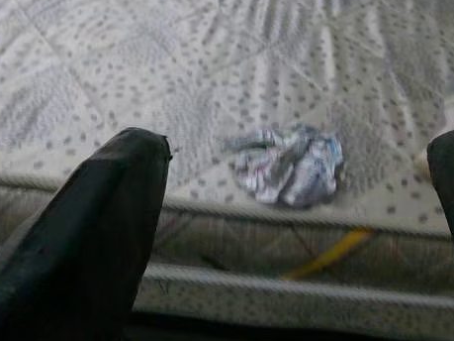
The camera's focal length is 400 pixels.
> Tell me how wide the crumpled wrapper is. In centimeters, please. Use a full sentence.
Edge to edge, the crumpled wrapper spans 9.5 cm.
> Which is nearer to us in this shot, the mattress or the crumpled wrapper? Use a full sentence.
Looking at the mattress and the crumpled wrapper, what sits nearer the lens is the crumpled wrapper.
